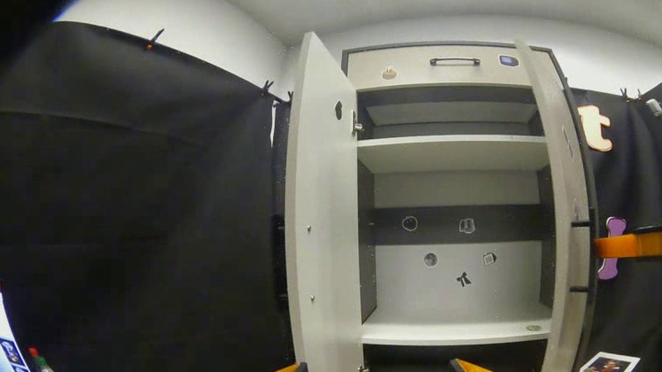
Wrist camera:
[request] I need to know which of the spot at pixel (490, 124) and the spot at pixel (422, 332) is farther from the camera.
[reply] the spot at pixel (490, 124)
[request] How far off is the spot at pixel (354, 260) from whoever took this picture (centimetres)?
[reply] 48.8 cm
[request] The spot at pixel (496, 142) is how far from the camera (centimetres)?
[reply] 48.3 cm
[request] Of the spot at pixel (401, 212) and the spot at pixel (346, 156), which is a longer way from the camera?
[reply] the spot at pixel (401, 212)
[request] What's the distance from my viewpoint to the spot at pixel (478, 138) (centimetres)?
[reply] 48.7 cm
[request] Estimate how far the spot at pixel (346, 156) lies from the spot at pixel (422, 332) in the physical scene. In centimetres, please.
[reply] 41.6 cm
